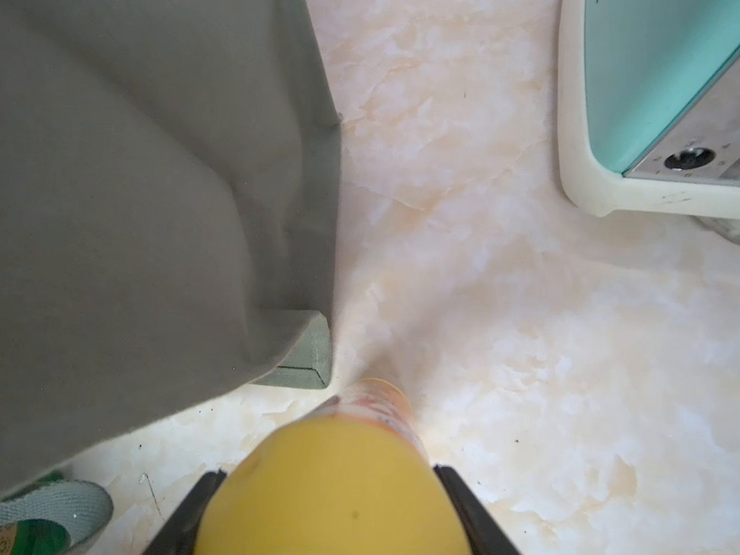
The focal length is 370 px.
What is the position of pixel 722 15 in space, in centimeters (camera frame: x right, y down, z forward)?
(13.7, -9.6, 16.3)

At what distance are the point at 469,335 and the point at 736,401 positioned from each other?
15.3cm

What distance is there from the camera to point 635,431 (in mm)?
245

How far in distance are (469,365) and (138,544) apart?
0.875 feet

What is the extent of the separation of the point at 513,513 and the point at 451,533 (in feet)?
0.678

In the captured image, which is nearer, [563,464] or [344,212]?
[563,464]

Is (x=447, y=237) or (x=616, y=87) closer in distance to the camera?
(x=616, y=87)

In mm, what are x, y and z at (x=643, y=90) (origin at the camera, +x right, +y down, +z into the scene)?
(138, -89, 207)

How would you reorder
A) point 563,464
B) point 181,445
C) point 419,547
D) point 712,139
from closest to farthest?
point 419,547 < point 712,139 < point 563,464 < point 181,445

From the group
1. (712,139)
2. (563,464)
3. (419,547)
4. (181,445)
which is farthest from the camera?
(181,445)

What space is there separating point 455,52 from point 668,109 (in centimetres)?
18.2

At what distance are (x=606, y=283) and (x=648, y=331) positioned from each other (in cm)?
3.6

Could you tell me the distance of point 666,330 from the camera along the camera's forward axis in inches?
10.19

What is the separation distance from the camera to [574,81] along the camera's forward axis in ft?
0.919

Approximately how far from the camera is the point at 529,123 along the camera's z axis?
12.05 inches

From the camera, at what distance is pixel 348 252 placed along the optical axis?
293 millimetres

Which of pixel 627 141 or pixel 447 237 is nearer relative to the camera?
pixel 627 141

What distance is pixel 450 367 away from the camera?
26.4 centimetres

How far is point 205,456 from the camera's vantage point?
262 millimetres

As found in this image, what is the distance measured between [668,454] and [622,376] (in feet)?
0.148

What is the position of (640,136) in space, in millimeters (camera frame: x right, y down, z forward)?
(146, -71, 220)

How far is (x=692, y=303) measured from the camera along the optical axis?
0.262 m

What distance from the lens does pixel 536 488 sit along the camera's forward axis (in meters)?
0.242
